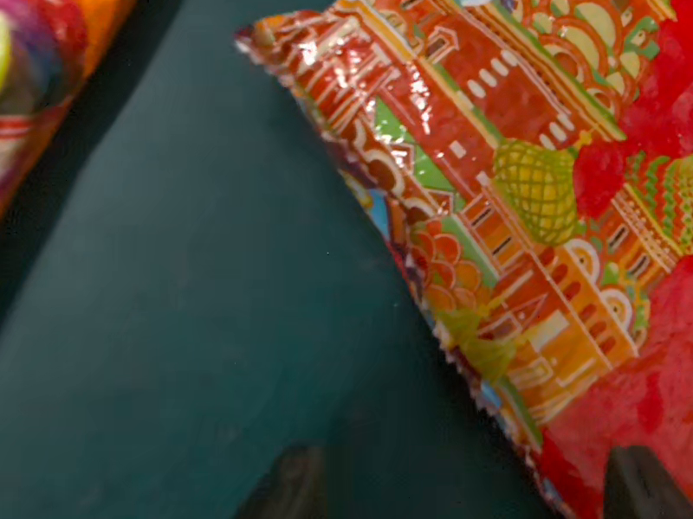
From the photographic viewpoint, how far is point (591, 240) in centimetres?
12.8

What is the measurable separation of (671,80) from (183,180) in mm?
119

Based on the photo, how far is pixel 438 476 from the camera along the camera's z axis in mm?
161

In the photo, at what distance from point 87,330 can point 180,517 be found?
0.042 metres

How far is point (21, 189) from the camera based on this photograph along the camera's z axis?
130 millimetres

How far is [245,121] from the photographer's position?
14.3 centimetres

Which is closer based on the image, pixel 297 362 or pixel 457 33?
pixel 457 33

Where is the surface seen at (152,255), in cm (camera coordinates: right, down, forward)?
(-4.1, -0.2, 13.8)

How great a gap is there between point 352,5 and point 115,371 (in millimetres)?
88

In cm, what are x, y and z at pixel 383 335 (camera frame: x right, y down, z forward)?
(1.1, 1.7, 15.6)

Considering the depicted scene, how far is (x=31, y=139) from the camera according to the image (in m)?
0.113

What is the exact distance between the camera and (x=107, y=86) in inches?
5.26

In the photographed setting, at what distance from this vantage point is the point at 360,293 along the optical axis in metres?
0.153

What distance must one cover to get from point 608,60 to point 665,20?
21 mm

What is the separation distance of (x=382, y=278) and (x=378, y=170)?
0.122ft

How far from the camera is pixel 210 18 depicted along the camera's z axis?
0.140m

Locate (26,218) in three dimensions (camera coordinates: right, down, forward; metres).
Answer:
(-0.063, -0.009, 0.130)

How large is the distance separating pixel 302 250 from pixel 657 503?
3.73 inches

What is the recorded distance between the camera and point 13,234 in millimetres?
130
